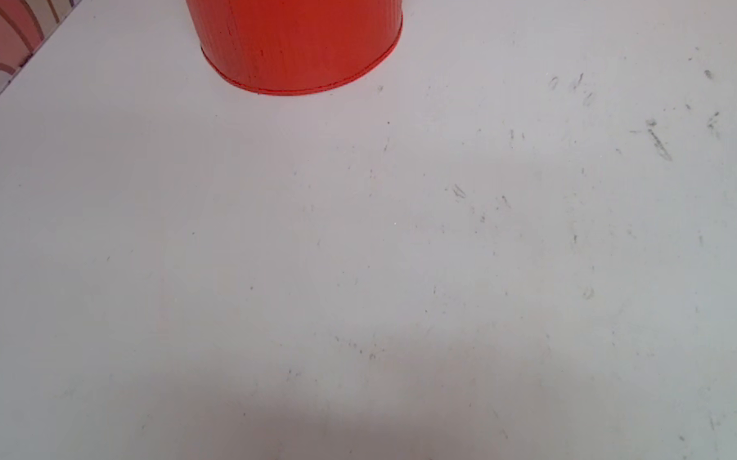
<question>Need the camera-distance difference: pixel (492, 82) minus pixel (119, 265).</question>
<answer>Pixel (492, 82) is 0.045 m farther back.</answer>
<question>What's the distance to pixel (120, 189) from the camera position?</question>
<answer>It's about 0.231 m away.</answer>
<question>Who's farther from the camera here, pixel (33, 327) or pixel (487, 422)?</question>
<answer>Probably pixel (33, 327).</answer>
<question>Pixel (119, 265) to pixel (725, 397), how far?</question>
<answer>About 0.209 m apart.</answer>
